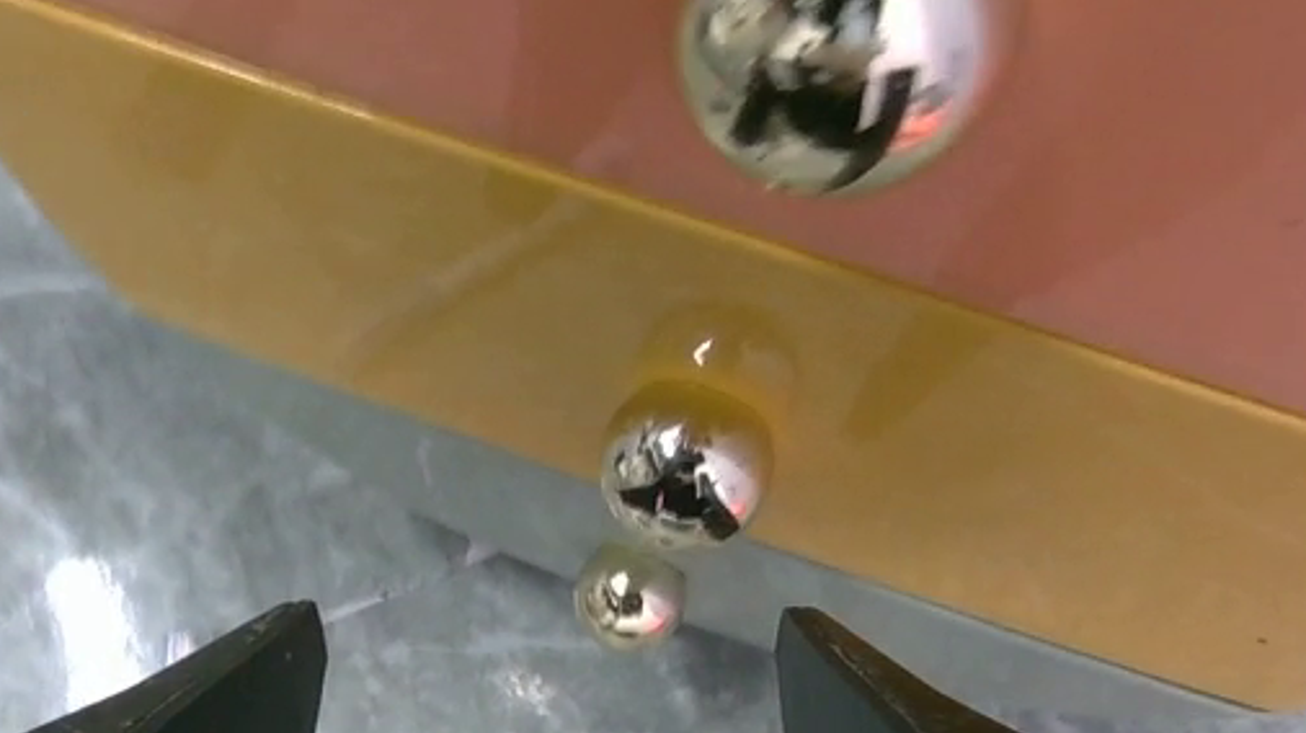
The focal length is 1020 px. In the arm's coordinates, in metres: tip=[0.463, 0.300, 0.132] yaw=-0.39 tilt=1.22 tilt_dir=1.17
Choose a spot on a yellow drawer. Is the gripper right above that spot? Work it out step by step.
Yellow drawer: pixel (251, 225)
Where the gripper would land: (550, 727)
Error right in the image: about -0.041 m
Error up in the image: about 0.049 m
Image right, in the arm's axes = (cos(yaw), sin(yaw)) = (cos(-0.39), sin(-0.39)) = (0.925, -0.380)
Image up, in the arm's axes = (-sin(yaw), cos(yaw)) = (0.380, 0.925)
Move = error right * image right + error up * image up = -0.041 * (0.925, -0.380) + 0.049 * (0.380, 0.925) = (-0.019, 0.061) m
Target = tip + move = (0.463, 0.300) + (-0.019, 0.061) = (0.444, 0.361) m
Distance to move = sqrt((-0.019)^2 + 0.061^2) = 0.064 m
Lined up (within 0.02 m)? 0.064 >= 0.02, so no
